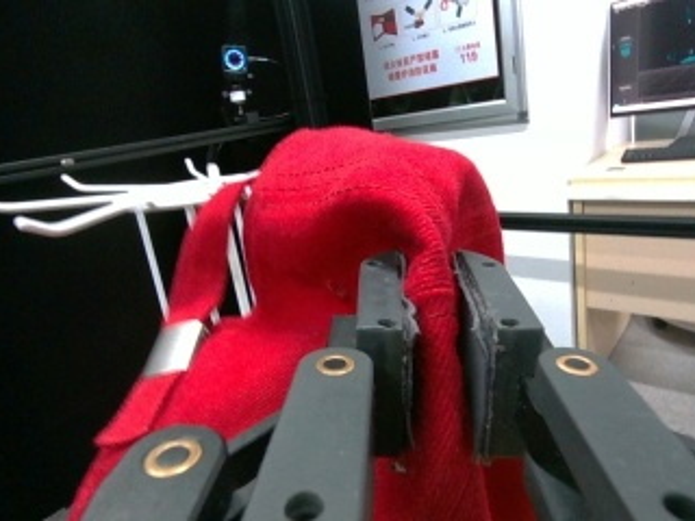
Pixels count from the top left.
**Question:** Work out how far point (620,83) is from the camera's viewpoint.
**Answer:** Approx. 1.44 metres

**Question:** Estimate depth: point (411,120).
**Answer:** Approx. 1.52 metres

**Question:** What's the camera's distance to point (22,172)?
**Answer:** Approx. 1.09 metres

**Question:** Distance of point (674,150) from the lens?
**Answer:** Approx. 1.33 metres

